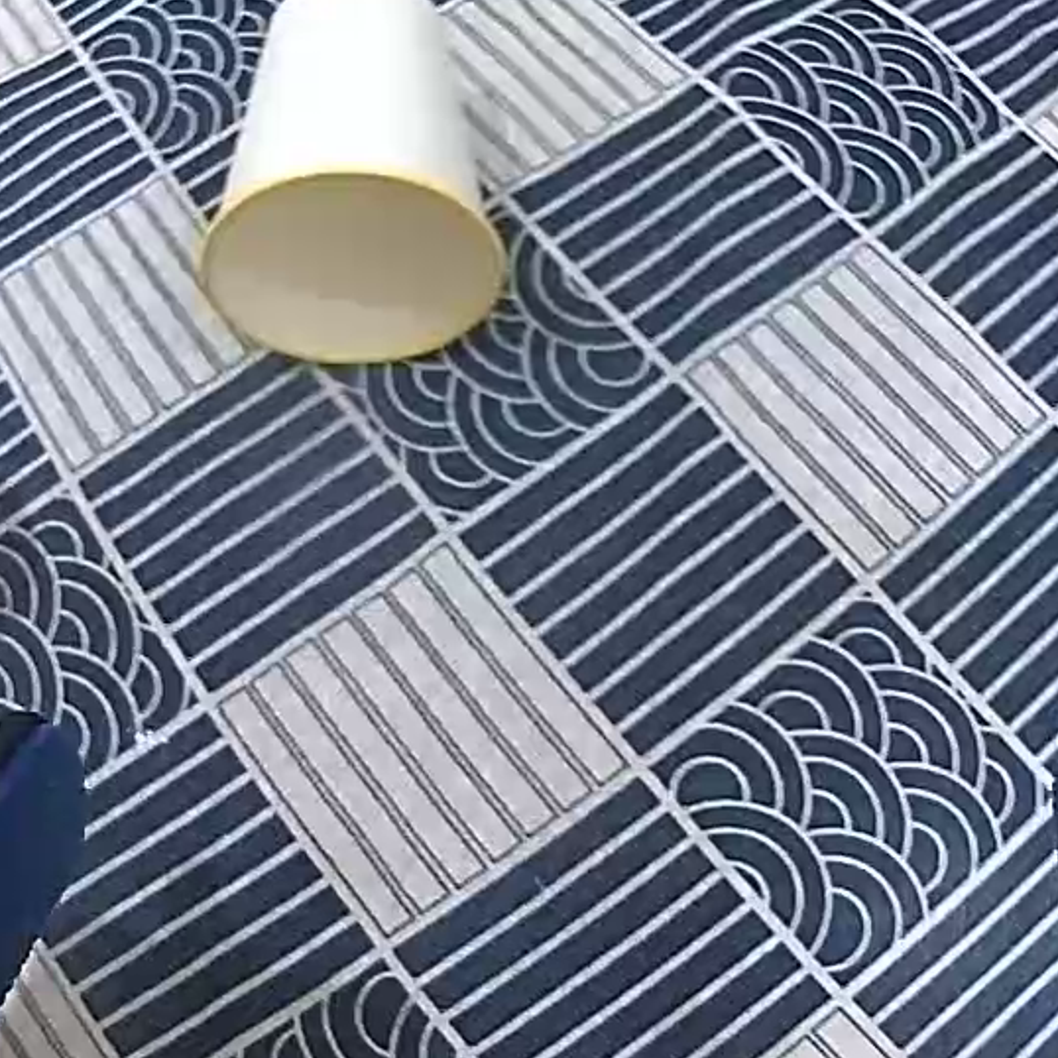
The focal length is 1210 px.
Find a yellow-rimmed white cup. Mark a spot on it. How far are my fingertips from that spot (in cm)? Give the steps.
Where the fingertips would meet: pixel (563, 716), depth ~ 12.9 cm
Yellow-rimmed white cup: pixel (354, 242), depth ~ 29.5 cm
Forward = object depth - fingertip depth = 29.5 - 12.9 = 16.6 cm
Right of the fingertips ~ -5.0 cm
Down from the fingertips ~ -7.1 cm
Distance = sqrt(forward**2 + right**2 + down**2) = sqrt(16.6**2 + (-5.0)**2 + (-7.1)**2) = 18.7 cm
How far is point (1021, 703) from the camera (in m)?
0.285
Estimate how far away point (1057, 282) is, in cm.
33.9
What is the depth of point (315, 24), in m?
0.312
